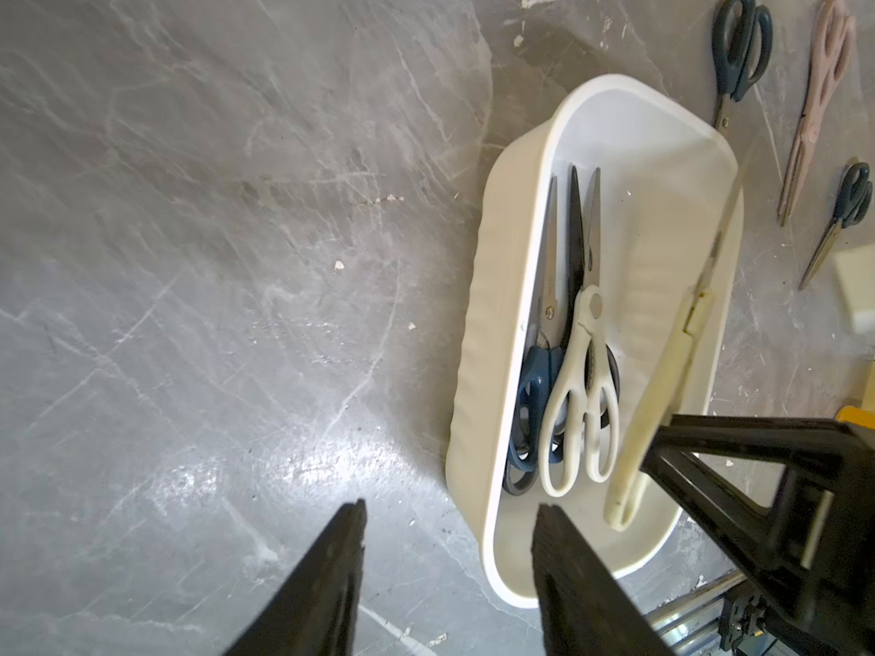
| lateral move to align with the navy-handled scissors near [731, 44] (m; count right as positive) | 0.233 |
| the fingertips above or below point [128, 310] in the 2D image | below |
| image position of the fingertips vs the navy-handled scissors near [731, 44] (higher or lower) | lower |
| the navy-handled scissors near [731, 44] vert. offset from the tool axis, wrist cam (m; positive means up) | 0.139 |
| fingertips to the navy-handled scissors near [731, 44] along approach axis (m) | 0.295 |
